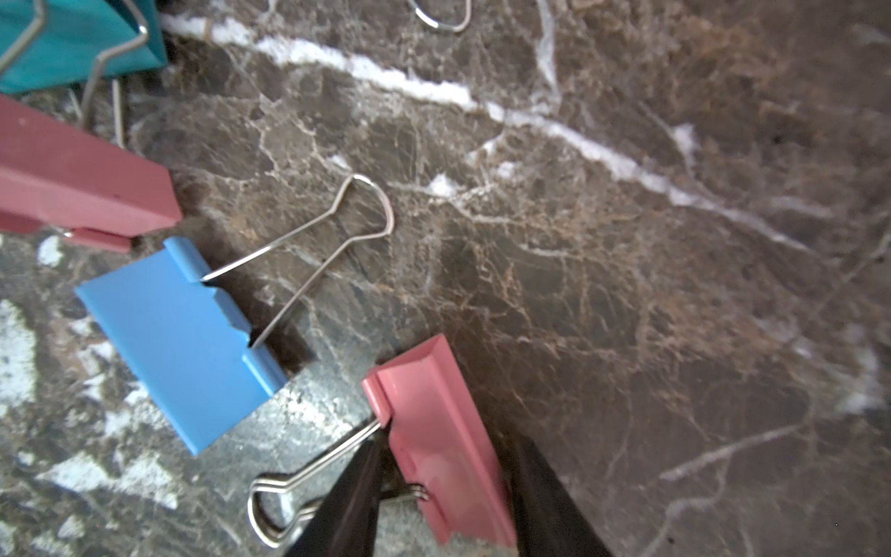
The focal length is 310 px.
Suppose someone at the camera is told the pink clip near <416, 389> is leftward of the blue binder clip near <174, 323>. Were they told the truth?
no
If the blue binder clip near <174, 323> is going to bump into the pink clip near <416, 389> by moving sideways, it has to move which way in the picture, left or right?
right
